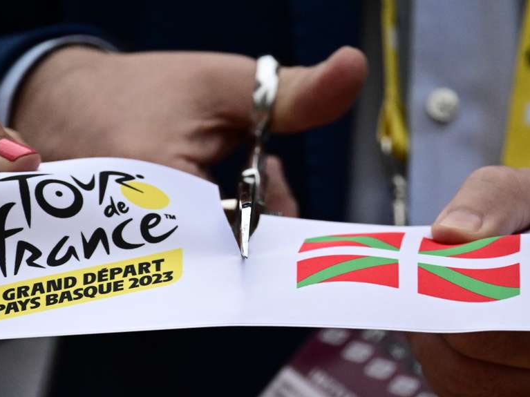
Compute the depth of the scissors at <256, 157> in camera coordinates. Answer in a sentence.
The scissors at <256, 157> has a depth from the camera of 39.1 cm.

